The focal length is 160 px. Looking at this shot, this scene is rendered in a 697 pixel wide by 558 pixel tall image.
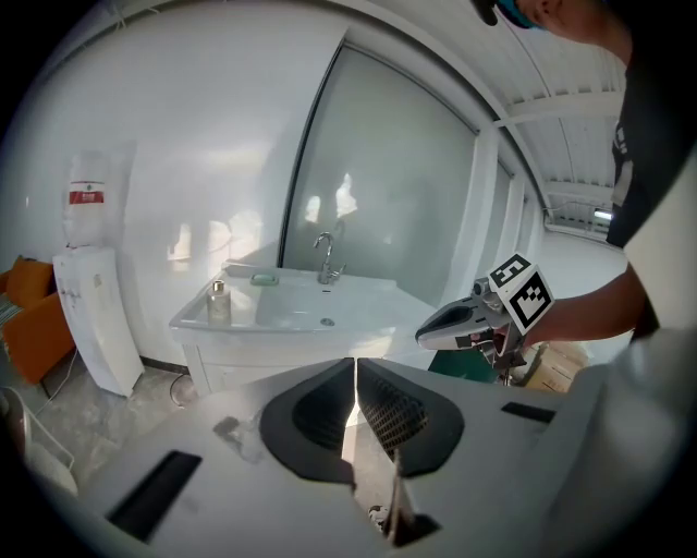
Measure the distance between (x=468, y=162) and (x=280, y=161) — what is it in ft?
5.610

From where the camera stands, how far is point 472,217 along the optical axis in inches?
51.76

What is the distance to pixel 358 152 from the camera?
0.889 meters

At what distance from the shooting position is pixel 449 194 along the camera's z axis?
4.034ft

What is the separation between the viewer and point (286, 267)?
94.8 cm

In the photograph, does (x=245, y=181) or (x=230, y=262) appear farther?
(x=230, y=262)

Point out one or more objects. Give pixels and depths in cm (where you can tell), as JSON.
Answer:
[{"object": "small bottle", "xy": [220, 302], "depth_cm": 37.0}, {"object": "water dispenser", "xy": [92, 316]}]

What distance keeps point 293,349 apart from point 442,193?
152.5cm

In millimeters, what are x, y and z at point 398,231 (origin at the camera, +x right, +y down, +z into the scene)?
(340, -349, 1148)

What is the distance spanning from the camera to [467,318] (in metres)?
0.211

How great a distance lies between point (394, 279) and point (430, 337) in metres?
1.064

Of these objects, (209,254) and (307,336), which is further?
(209,254)

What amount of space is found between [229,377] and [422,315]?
771 millimetres

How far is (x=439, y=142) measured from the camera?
41.11 inches

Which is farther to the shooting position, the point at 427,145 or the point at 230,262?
the point at 427,145

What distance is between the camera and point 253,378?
0.408 meters

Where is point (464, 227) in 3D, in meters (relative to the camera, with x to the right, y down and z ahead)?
(1.099, -0.508, 1.378)

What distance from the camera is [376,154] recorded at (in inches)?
36.48
